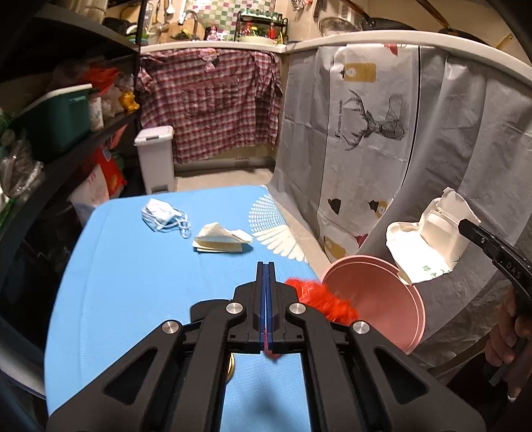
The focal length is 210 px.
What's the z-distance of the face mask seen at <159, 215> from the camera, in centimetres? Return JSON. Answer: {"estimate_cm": 36.7}
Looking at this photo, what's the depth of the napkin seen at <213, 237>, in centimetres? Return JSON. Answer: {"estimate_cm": 32.9}
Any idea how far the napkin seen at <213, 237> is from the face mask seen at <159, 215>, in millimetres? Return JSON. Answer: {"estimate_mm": 135}
